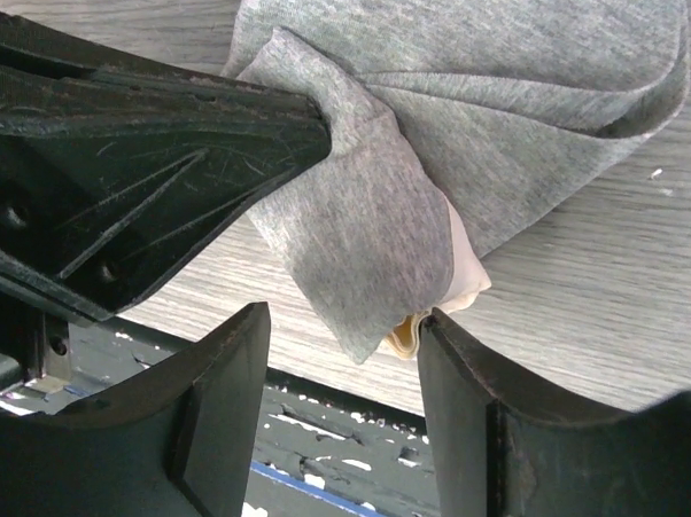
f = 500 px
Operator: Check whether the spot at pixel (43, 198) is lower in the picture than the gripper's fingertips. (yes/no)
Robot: no
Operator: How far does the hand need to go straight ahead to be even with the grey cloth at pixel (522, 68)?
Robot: about 3.6 cm
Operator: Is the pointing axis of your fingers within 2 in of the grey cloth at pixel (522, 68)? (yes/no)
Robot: no
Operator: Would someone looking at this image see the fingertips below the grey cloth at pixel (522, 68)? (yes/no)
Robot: yes
